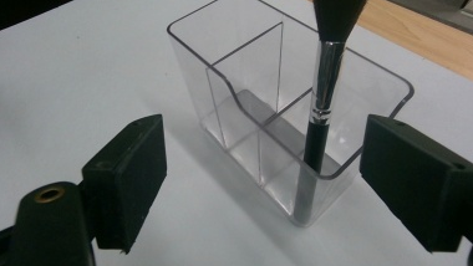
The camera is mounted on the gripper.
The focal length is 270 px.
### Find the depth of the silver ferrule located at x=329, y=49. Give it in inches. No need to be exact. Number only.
5

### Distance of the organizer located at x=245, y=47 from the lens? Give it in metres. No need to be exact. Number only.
0.16

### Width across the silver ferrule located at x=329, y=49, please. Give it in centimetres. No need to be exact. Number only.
1

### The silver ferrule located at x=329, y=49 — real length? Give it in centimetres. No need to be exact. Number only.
4

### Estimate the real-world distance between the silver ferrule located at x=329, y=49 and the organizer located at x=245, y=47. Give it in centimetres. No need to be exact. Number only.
5

